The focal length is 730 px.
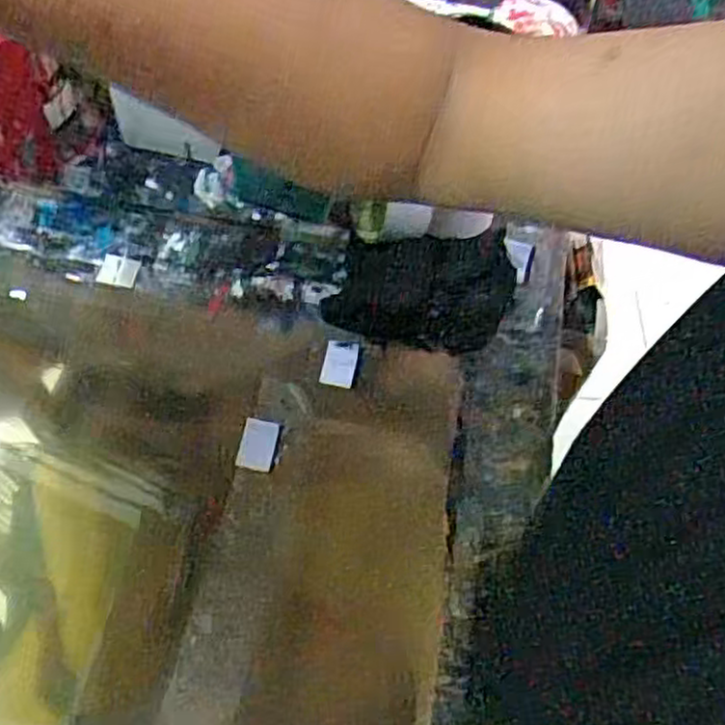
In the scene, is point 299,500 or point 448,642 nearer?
point 448,642

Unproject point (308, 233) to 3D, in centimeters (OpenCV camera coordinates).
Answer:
(-5.0, -11.9, 67.7)

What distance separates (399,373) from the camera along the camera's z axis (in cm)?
62.6

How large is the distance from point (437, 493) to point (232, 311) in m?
0.240

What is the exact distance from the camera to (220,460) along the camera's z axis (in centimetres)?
56.7

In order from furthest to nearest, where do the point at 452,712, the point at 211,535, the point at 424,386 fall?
the point at 424,386 → the point at 211,535 → the point at 452,712

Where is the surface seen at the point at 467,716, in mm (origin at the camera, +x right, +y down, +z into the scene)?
(69, 232, 482)

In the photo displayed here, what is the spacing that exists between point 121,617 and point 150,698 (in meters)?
0.057

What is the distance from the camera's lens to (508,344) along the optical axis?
0.649 meters

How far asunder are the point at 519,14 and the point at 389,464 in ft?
1.996

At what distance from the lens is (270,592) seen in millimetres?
531

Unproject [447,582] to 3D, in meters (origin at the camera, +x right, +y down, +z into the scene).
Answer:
(0.062, 0.160, 0.534)

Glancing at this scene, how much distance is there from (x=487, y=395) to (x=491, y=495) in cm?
9.1

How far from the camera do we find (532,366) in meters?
0.637

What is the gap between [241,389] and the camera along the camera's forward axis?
1.976 feet

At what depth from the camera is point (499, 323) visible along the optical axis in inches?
25.81

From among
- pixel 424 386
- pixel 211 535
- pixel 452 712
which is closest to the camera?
pixel 452 712

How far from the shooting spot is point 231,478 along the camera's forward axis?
563mm

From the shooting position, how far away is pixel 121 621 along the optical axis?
50.7cm

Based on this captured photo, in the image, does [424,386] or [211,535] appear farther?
[424,386]

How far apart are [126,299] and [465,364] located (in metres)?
0.303

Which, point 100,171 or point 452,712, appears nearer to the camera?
point 452,712

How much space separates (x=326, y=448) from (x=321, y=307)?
0.140 meters
